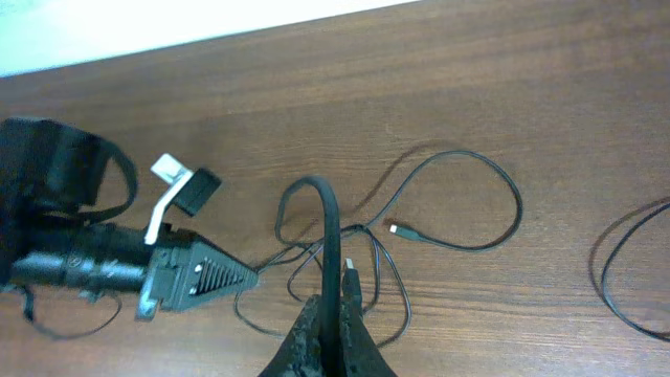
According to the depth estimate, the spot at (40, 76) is 65.4 cm from the camera.
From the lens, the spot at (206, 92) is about 53.8 cm away.
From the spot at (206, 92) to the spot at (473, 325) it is 49.1 cm.
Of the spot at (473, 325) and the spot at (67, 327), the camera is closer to the spot at (473, 325).
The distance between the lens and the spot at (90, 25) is 54.1 cm.
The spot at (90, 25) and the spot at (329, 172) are 46.4 cm apart.
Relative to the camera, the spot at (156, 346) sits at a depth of 43.2 cm.
